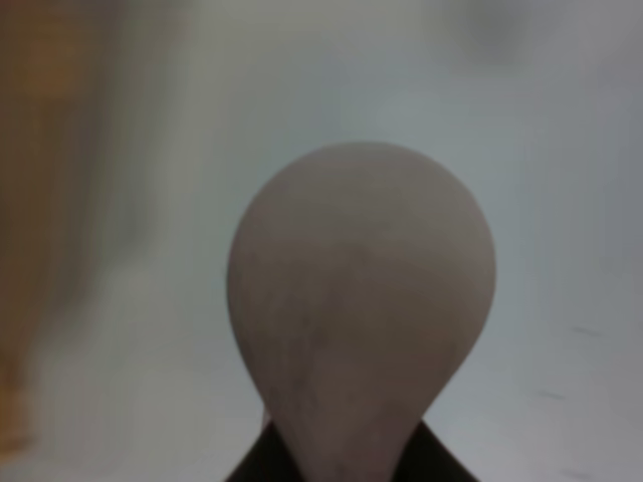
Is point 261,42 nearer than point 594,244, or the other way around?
point 594,244

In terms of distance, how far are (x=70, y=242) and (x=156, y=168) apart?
6.6 centimetres

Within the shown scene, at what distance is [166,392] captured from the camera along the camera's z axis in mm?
355

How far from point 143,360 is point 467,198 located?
207 mm

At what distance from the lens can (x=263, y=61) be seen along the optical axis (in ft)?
1.14

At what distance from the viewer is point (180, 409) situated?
351 mm

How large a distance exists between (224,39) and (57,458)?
26.7 centimetres

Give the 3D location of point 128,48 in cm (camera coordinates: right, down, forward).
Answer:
(-10.8, -10.7, 34.0)

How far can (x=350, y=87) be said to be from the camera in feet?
1.09

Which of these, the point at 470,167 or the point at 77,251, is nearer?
the point at 470,167

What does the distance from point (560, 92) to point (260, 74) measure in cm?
16.0

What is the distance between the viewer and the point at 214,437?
0.34m

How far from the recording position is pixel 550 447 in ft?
0.96

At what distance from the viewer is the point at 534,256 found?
30.1 centimetres

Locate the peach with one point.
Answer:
(362, 302)

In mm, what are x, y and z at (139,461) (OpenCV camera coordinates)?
(-106, 126, 355)

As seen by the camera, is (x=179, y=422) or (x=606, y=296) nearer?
(x=606, y=296)

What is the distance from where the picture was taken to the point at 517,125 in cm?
30.7
